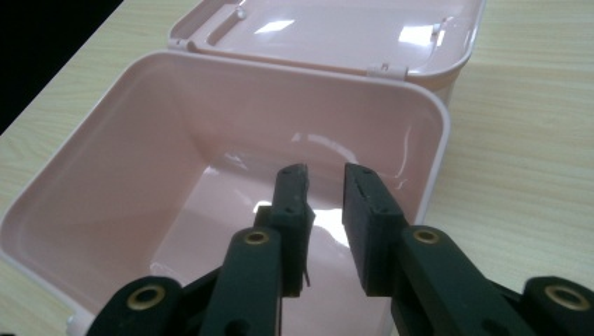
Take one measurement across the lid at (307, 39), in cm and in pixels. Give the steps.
Actual size ≈ 20.4 cm
Edge pixels: (170, 39), (472, 39)
Size in the image = 472 − 170 = 302 px
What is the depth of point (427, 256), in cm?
6.2
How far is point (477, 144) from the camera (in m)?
0.257
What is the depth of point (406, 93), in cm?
14.9
